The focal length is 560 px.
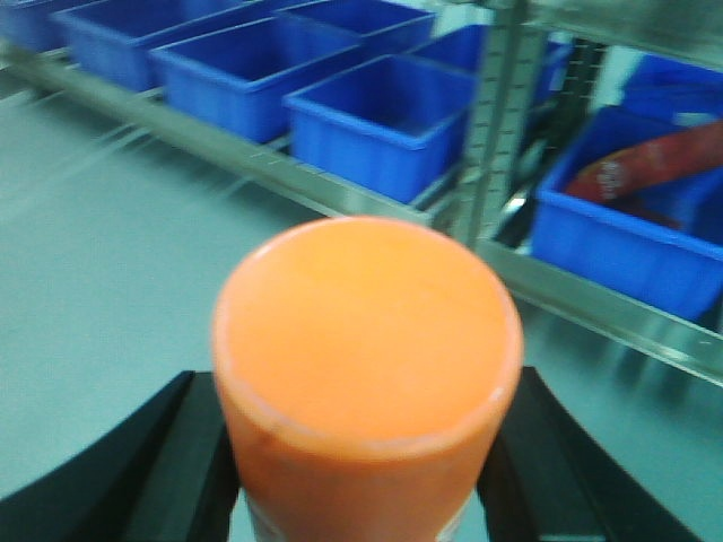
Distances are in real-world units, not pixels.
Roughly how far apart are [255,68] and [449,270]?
1.771 m

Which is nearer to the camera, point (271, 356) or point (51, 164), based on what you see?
point (271, 356)

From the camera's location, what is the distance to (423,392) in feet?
0.274

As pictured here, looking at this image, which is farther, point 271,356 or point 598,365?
point 598,365

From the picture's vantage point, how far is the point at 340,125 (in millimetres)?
1236

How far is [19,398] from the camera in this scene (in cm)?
128.9

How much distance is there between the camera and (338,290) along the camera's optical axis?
0.325 ft

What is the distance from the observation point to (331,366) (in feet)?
0.286

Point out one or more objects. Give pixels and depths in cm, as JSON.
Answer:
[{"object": "orange cylinder", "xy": [367, 361], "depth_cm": 8.8}]

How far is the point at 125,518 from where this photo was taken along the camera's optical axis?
0.260ft

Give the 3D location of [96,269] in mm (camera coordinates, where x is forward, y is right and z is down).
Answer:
(1594, -715, 68)

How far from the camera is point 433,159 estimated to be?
49.61 inches

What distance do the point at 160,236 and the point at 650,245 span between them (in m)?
1.293

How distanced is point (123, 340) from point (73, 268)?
0.329m

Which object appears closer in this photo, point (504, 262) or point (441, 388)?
point (441, 388)

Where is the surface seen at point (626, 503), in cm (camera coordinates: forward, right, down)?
(7.9, 3.9, 3.6)

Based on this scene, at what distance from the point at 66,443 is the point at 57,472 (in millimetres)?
1314

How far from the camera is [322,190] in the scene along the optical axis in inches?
52.92
